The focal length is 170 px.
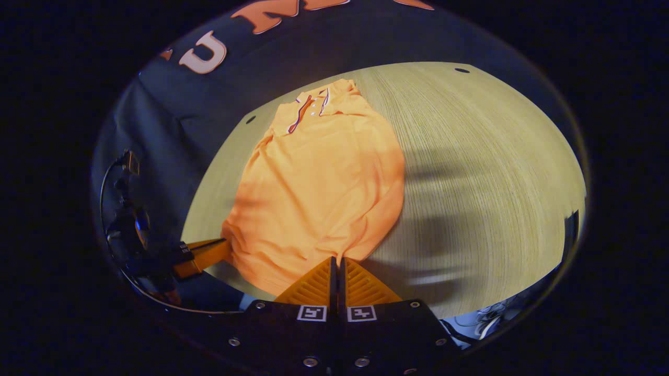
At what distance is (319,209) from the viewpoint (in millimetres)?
198

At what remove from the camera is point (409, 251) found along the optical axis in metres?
0.135

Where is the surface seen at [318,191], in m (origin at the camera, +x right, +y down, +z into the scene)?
(-0.021, 0.000, 0.212)

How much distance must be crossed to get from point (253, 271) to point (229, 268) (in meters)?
0.074

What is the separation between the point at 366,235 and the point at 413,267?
0.189ft

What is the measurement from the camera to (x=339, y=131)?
0.260 m

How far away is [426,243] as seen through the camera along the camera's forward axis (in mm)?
132

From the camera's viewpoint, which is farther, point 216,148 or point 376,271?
point 216,148

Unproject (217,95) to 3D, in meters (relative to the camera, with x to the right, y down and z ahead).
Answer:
(-0.545, -0.507, 0.500)

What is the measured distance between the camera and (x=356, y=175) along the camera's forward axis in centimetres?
20.2

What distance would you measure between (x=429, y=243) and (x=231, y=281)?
27.6 centimetres

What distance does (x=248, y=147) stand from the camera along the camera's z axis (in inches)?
15.62

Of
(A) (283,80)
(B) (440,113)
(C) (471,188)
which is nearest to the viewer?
(C) (471,188)

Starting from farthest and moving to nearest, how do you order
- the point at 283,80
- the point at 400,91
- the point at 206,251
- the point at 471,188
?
the point at 283,80 → the point at 400,91 → the point at 206,251 → the point at 471,188

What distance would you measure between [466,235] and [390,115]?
0.233 m

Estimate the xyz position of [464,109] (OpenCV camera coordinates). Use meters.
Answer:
(0.220, -0.160, 0.188)

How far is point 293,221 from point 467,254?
0.196 meters

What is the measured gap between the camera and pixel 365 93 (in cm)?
32.2

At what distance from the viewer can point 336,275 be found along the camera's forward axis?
112mm

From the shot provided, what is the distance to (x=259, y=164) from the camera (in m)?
0.294

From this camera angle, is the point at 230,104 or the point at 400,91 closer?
the point at 400,91

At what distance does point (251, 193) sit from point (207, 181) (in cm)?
32.2

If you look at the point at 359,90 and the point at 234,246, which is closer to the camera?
the point at 234,246
